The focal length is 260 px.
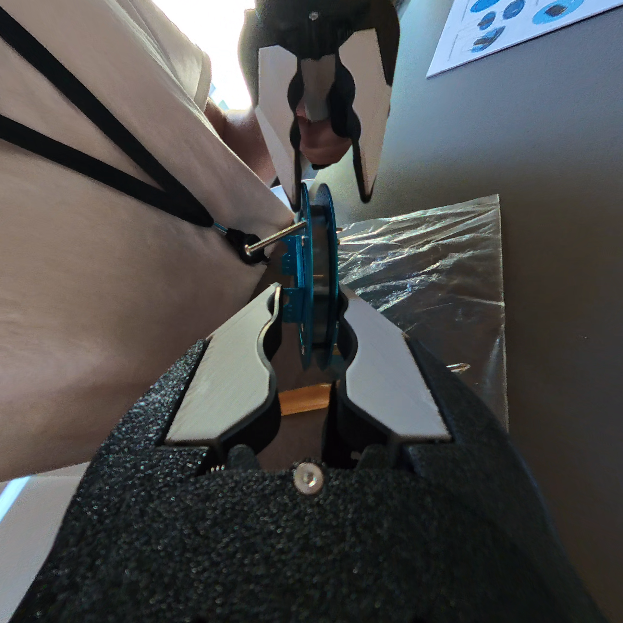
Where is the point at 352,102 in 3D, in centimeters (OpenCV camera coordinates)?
(2.4, -12.0, 14.9)

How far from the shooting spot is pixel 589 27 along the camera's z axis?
0.24 metres

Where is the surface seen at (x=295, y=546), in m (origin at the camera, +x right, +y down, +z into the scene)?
(-0.003, 0.039, 0.043)

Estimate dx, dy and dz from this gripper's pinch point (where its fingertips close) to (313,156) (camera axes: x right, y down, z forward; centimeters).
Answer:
(0.2, -12.5, 8.4)

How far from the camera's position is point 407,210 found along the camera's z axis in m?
0.24

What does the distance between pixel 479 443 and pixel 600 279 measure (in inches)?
6.40

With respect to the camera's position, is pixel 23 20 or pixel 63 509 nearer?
pixel 23 20

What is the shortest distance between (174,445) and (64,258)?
0.20 metres

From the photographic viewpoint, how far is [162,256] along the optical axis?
228 mm

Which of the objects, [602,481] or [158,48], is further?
[158,48]

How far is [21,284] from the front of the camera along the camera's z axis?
16.9 cm

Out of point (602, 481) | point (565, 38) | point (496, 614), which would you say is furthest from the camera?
point (565, 38)

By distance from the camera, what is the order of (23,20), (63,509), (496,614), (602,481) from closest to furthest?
1. (496,614)
2. (602,481)
3. (23,20)
4. (63,509)

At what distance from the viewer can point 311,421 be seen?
192 mm

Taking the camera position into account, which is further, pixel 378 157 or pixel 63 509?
pixel 63 509

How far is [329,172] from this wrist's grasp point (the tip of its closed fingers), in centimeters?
24.9

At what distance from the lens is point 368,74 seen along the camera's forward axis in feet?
0.49

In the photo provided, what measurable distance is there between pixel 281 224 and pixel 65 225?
0.639ft

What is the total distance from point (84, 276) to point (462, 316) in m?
0.27

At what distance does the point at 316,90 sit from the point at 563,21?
283mm

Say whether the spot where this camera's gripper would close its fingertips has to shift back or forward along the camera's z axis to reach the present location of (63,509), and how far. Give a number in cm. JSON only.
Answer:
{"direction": "forward", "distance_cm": 23.4}

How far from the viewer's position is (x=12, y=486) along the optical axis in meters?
1.07

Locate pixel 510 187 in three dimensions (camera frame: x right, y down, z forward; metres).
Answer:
(0.156, -0.097, 0.205)

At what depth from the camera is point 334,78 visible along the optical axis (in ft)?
0.62

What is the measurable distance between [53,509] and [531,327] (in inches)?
25.91

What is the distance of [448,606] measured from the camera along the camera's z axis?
0.123ft

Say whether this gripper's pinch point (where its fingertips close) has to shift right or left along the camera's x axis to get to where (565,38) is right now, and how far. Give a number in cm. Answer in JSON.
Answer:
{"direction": "right", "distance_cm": 24.5}
